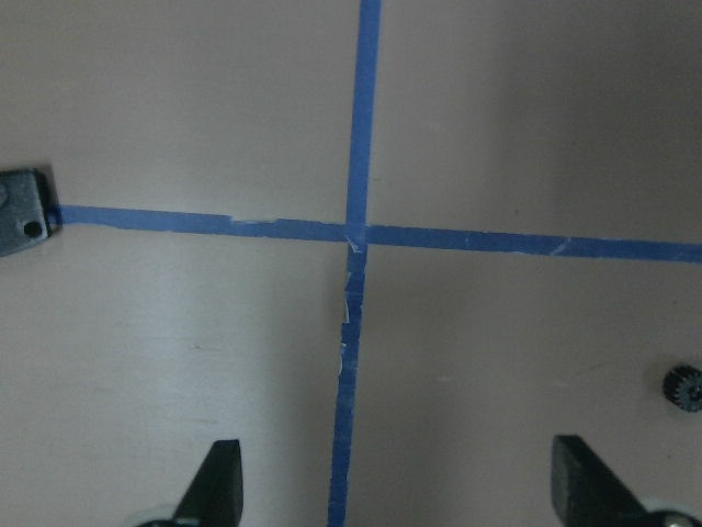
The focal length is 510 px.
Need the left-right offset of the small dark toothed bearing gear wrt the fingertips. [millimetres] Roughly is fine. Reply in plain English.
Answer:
Something like 158mm right.
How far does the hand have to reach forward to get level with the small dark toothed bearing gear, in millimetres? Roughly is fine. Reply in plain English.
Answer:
104mm forward.
